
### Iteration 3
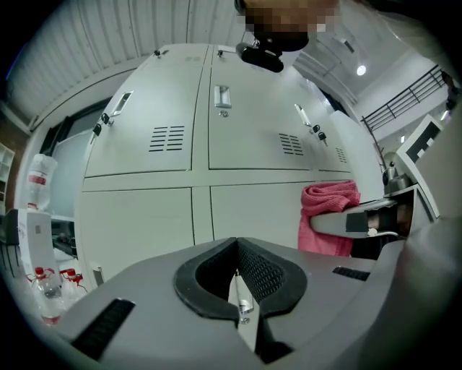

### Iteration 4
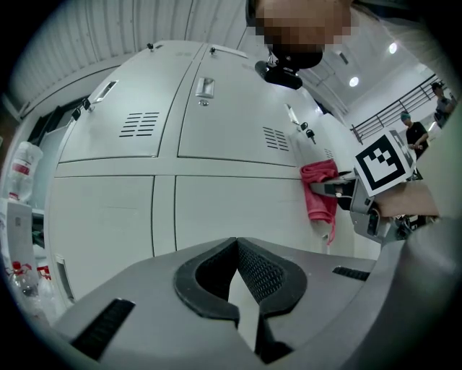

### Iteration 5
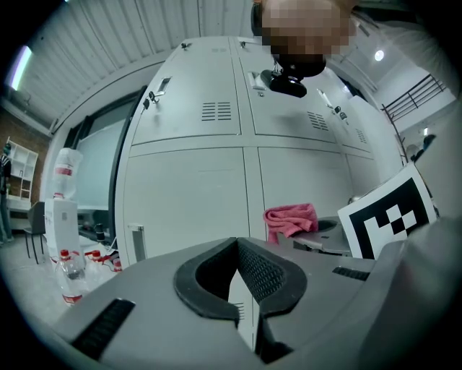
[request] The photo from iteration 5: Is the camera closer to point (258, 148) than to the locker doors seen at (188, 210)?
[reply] no
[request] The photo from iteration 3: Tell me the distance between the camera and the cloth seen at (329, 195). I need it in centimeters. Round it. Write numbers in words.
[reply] ten centimetres
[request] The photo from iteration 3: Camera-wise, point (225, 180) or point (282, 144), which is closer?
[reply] point (225, 180)
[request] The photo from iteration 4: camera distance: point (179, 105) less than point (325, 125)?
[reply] yes
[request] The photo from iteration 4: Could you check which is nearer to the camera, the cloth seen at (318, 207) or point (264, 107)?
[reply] the cloth seen at (318, 207)
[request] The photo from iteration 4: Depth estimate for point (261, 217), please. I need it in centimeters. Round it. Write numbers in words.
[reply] eighteen centimetres
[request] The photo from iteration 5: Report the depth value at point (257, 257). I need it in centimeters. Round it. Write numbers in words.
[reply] seven centimetres
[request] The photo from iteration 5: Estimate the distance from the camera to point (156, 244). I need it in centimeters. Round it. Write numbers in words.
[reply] seventeen centimetres
